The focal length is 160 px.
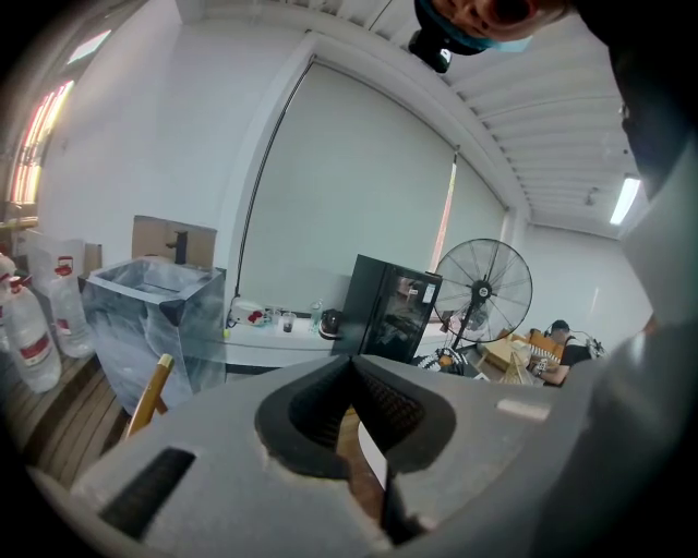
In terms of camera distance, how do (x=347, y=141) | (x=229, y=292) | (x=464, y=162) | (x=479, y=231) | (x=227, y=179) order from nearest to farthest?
(x=227, y=179), (x=229, y=292), (x=347, y=141), (x=464, y=162), (x=479, y=231)

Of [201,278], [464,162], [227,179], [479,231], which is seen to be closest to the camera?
[201,278]

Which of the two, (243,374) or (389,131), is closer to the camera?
(243,374)

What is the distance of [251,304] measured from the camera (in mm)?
1010

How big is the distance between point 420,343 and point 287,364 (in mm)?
1386

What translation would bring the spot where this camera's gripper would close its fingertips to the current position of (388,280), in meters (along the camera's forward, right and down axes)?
(0.650, 0.177, -0.026)

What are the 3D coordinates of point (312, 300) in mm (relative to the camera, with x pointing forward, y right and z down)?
(1307, -301, 207)

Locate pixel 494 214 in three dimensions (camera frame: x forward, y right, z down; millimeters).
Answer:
(2100, 2392, -1004)

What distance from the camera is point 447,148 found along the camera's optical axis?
145.5 centimetres

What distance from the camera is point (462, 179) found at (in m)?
1.639

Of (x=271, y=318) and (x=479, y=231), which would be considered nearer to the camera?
(x=271, y=318)

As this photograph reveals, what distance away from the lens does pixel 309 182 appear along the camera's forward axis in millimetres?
1078

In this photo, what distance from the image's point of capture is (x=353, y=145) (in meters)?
1.113

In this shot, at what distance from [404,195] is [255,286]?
4.807ft

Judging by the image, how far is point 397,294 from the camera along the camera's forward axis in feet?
2.615

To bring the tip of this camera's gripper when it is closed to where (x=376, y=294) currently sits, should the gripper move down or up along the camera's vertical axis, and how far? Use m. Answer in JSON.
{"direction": "down", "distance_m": 0.044}

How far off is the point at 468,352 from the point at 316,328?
2440 millimetres

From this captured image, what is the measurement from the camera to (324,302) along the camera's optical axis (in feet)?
4.430

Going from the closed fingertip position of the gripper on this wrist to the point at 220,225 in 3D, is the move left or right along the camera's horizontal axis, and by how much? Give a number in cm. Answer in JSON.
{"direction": "left", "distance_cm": 72.5}

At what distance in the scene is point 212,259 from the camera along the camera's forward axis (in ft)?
2.538

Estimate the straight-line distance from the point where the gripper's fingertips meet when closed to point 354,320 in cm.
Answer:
88.5

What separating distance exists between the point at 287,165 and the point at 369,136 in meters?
0.728

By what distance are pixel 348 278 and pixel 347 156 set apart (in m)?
0.990

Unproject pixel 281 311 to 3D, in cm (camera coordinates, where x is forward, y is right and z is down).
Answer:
(120.9, -52.5, 28.3)

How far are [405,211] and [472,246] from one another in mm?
663

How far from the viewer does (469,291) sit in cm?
115.9

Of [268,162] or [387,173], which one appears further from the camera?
[387,173]
